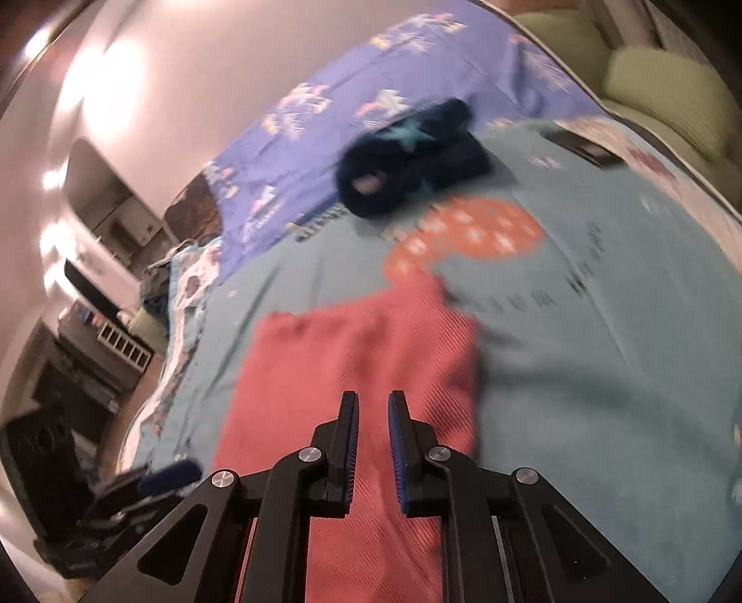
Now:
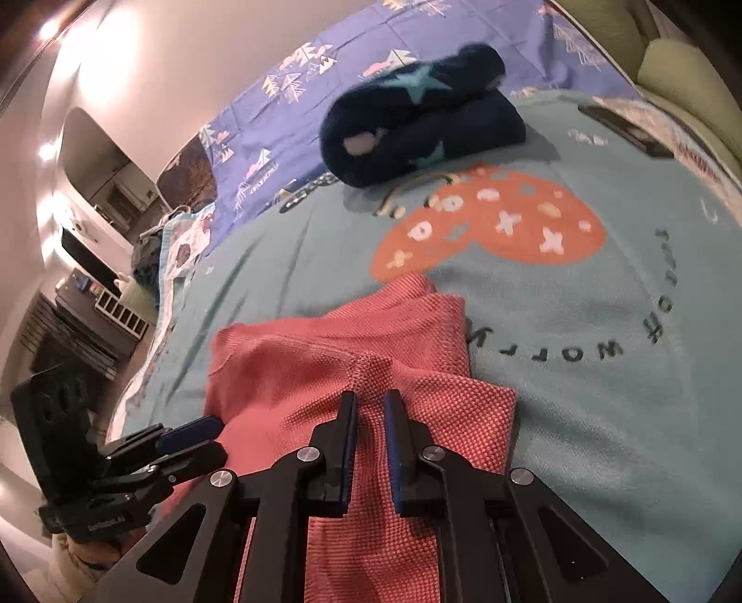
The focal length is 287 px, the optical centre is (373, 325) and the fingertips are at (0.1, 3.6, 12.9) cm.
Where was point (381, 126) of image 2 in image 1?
[380, 169]
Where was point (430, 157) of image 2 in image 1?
[418, 190]
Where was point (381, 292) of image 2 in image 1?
[392, 290]
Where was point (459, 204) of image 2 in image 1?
[442, 225]
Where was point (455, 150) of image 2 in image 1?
[438, 184]
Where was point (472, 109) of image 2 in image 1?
[450, 152]
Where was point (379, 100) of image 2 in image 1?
[378, 150]
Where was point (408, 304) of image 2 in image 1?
[415, 299]
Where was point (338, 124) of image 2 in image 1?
[349, 171]
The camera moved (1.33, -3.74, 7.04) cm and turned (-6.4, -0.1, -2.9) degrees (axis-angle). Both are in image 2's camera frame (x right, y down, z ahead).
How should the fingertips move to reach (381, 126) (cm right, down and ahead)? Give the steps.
In image 1: (380, 169)
Lens distortion: too large to triangulate
Depth ≈ 21.4 cm
Right of the camera ≈ 0.8 cm
Down from the camera ≈ -17.9 cm
Offset = (right, down, depth) − fingertips = (0.8, -17.9, 21.4) − (0.1, 3.6, 12.9) = (0.7, -21.5, 8.5) cm
Would closing now pinch that exact spot? no
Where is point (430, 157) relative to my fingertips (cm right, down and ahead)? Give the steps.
In image 1: (418, 190)
Lens distortion: too large to triangulate
Depth ≈ 22.3 cm
Right of the camera ≈ 5.1 cm
Down from the camera ≈ -15.2 cm
Offset = (right, down, depth) − fingertips = (5.1, -15.2, 22.3) − (0.1, 3.6, 12.9) = (5.0, -18.8, 9.4) cm
Would closing now pinch that exact spot? no
